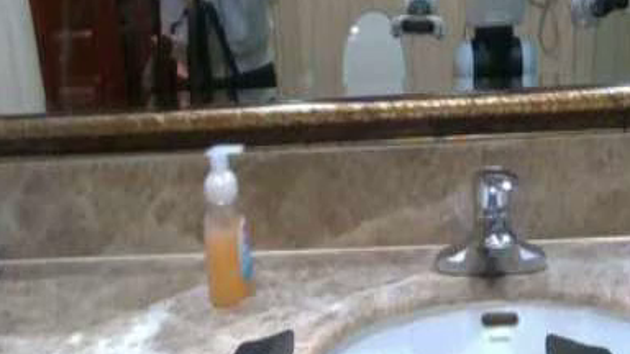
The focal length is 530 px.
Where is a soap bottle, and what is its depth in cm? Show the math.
Pixel: (228, 259)
Endpoints: (203, 228), (244, 225)
Apparent size = sqrt((244 - 203)^2 + (228 - 225)^2) = 41 px
Actual size ≈ 5.0 cm
Depth = focal length * actual size / apparent size = 530 * 5.0 / 41 = 64.6 cm
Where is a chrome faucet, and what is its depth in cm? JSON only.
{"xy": [494, 254], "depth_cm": 68.2}
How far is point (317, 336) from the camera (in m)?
0.604
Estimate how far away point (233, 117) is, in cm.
74.4
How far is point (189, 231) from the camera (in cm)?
78.6
